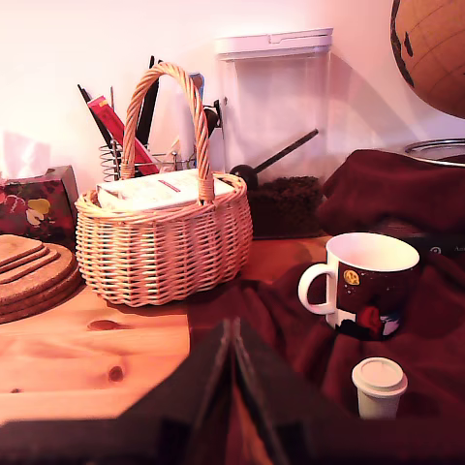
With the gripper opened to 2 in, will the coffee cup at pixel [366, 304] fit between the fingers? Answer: No.
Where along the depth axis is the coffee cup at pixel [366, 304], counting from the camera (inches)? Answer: 15.6 in.
